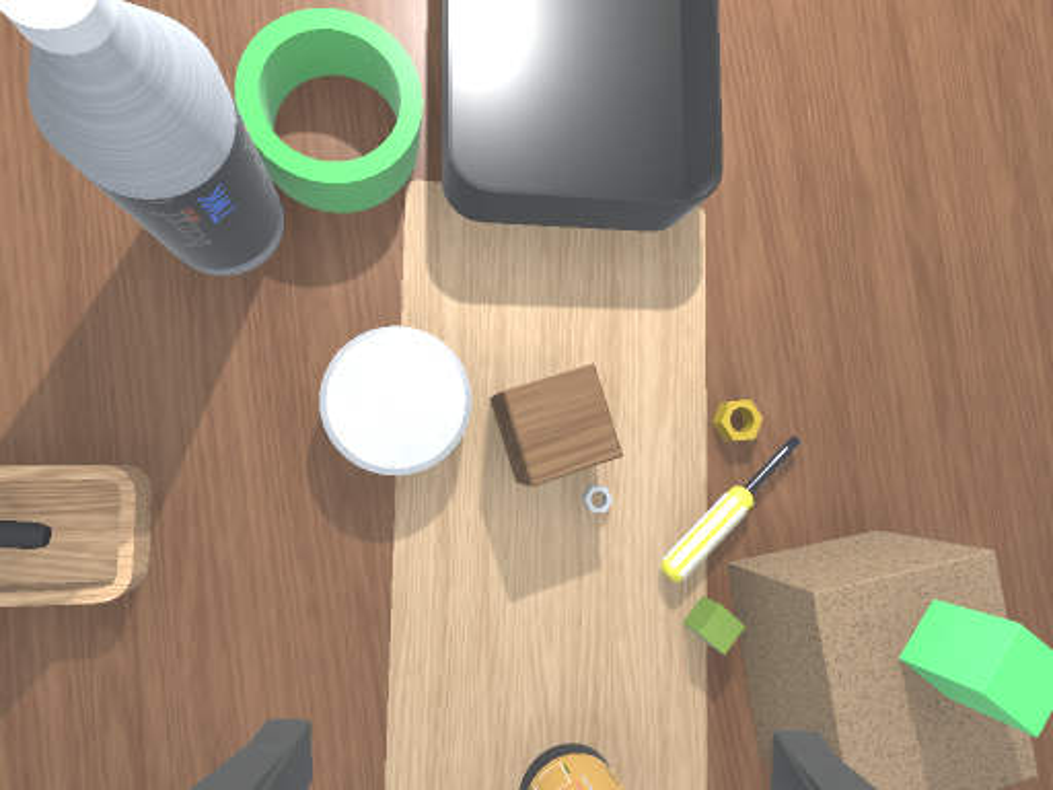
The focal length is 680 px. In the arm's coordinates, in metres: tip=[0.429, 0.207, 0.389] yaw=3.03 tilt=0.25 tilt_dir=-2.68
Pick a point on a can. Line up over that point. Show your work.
Can: pixel (395, 400)
Spot straight below the gripper: (441, 545)
Offset right in the image ~ -0.031 m
Offset up in the image ~ 0.085 m
Image right, in the arm's axes = (cos(yaw), sin(yaw)) = (cos(3.03), sin(3.03)) = (-0.994, 0.111)
Image up, in the arm's axes = (-sin(yaw), cos(yaw)) = (-0.111, -0.994)
Move = offset right * image right + offset up * image up = -0.031 * (-0.994, 0.111) + 0.085 * (-0.111, -0.994) = (0.021, -0.088) m
Target = tip + move = (0.429, 0.207) + (0.021, -0.088) = (0.450, 0.119) m
Length of the move = sqrt(0.021**2 + (-0.088)**2) = 0.090 m
Lined up before moving (within 0.02 m)? 0.090 >= 0.02, so no
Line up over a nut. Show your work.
Nut: pixel (605, 498)
Spot straight below the gripper: (441, 545)
Offset right in the image ~ 0.101 m
Offset up in the image ~ 0.028 m
Image right, in the arm's axes = (cos(yaw), sin(yaw)) = (cos(3.03), sin(3.03)) = (-0.994, 0.111)
Image up, in the arm's axes = (-sin(yaw), cos(yaw)) = (-0.111, -0.994)
Move = offset right * image right + offset up * image up = 0.101 * (-0.994, 0.111) + 0.028 * (-0.111, -0.994) = (-0.104, -0.017) m
Target = tip + move = (0.429, 0.207) + (-0.104, -0.017) = (0.325, 0.190) m
Length of the move = sqrt((-0.104)**2 + (-0.017)**2) = 0.105 m
Lined up before moving (within 0.02 m)? 0.105 >= 0.02, so no
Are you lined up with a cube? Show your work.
Cube: pixel (556, 426)
Spot straight below the gripper: (441, 545)
Offset right in the image ~ 0.057 m
Offset up in the image ~ 0.071 m
Image right, in the arm's axes = (cos(yaw), sin(yaw)) = (cos(3.03), sin(3.03)) = (-0.994, 0.111)
Image up, in the arm's axes = (-sin(yaw), cos(yaw)) = (-0.111, -0.994)
Move = offset right * image right + offset up * image up = 0.057 * (-0.994, 0.111) + 0.071 * (-0.111, -0.994) = (-0.065, -0.064) m
Target = tip + move = (0.429, 0.207) + (-0.065, -0.064) = (0.364, 0.143) m
Length of the move = sqrt((-0.065)**2 + (-0.064)**2) = 0.091 m
Lined up (within 0.02 m)? 0.091 >= 0.02, so no
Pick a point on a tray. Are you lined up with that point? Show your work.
Tray: pixel (75, 533)
Spot straight below the gripper: (441, 545)
Offset right in the image ~ -0.202 m
Offset up in the image ~ 0.009 m
Image right, in the arm's axes = (cos(yaw), sin(yaw)) = (cos(3.03), sin(3.03)) = (-0.994, 0.111)
Image up, in the arm's axes = (-sin(yaw), cos(yaw)) = (-0.111, -0.994)
Move = offset right * image right + offset up * image up = -0.202 * (-0.994, 0.111) + 0.009 * (-0.111, -0.994) = (0.200, -0.031) m
Target = tip + move = (0.429, 0.207) + (0.200, -0.031) = (0.629, 0.176) m
Length of the move = sqrt(0.200**2 + (-0.031)**2) = 0.202 m
Lined up (within 0.02 m)? 0.202 >= 0.02, so no
